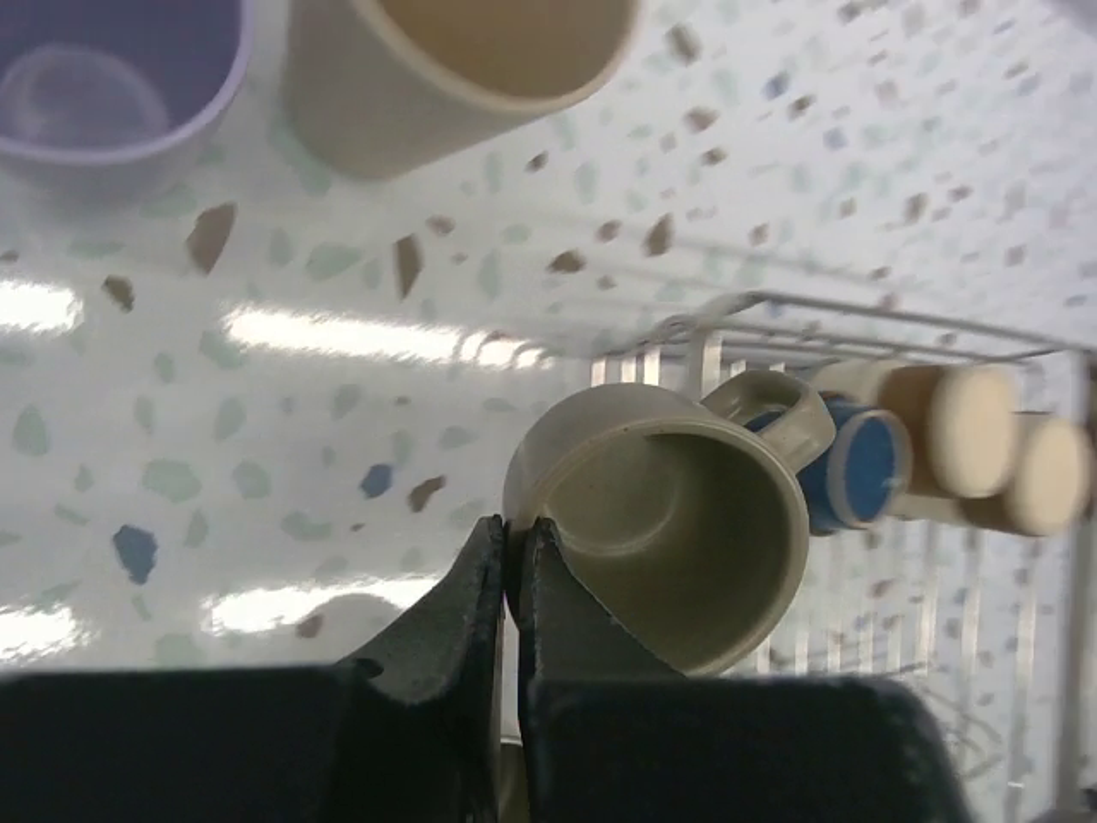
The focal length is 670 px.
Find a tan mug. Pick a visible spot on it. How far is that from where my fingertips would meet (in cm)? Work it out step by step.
Where the fingertips would meet: pixel (522, 527), depth ≈ 14.8 cm
Tan mug: pixel (676, 506), depth ≈ 18.3 cm
Forward = object depth − fingertip depth = 18.3 − 14.8 = 3.5 cm
Right of the fingertips ≈ 4.0 cm
Down from the fingertips ≈ 0.0 cm
Straight-line distance = √(forward² + right² + down²) = √(3.5² + 4.0² + 0.0²) = 5.3 cm
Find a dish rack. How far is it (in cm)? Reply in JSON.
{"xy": [972, 616], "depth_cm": 52.7}
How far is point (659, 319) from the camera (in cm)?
34.9
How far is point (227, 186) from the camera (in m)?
0.243
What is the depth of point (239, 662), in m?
0.255
